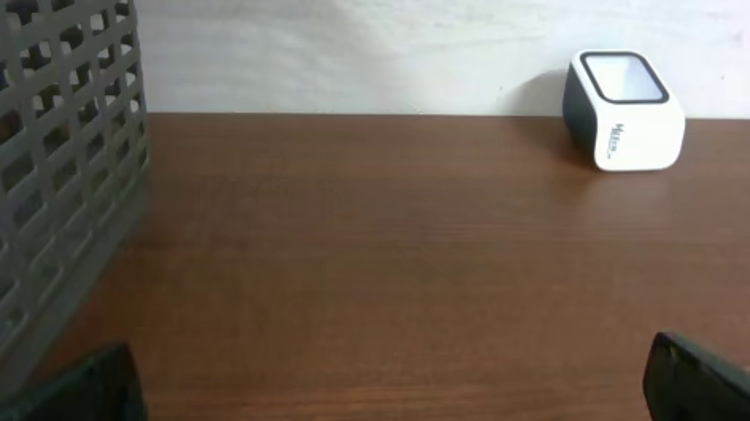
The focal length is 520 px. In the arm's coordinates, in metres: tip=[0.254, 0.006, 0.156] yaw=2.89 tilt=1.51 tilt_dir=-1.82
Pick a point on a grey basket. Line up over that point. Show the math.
Grey basket: at (18, 142)
Where the gripper would land: below the image
Offset right in the image ~ -0.180 m
Offset up in the image ~ 0.154 m
Image right, in the arm's axes = (cos(yaw), sin(yaw)) = (cos(2.89), sin(2.89)) = (-0.969, 0.249)
Image up, in the arm's axes = (-sin(yaw), cos(yaw)) = (-0.249, -0.969)
Move = offset right * image right + offset up * image up = -0.180 * (-0.969, 0.249) + 0.154 * (-0.249, -0.969) = (0.136, -0.194) m
Goal = tip + move = (0.254, 0.006) + (0.136, -0.194) = (0.390, -0.188) m
Length of the move = sqrt(0.136**2 + (-0.194)**2) = 0.237 m
Lined up before the move (within 0.02 m)? 0.237 >= 0.02, so no
